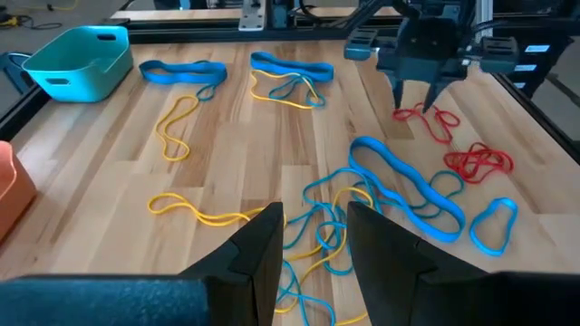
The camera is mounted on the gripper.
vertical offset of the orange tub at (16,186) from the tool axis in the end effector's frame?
Move the gripper 6.4cm down.
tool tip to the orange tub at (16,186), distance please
Close to 34.0cm.
